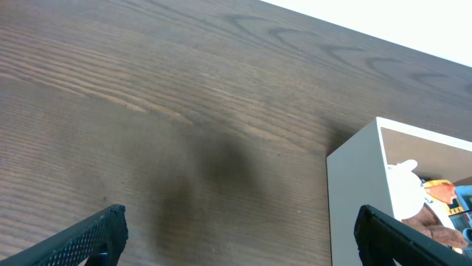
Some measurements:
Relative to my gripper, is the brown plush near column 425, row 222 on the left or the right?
right

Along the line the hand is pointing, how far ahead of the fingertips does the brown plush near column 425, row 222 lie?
about 10.2 centimeters

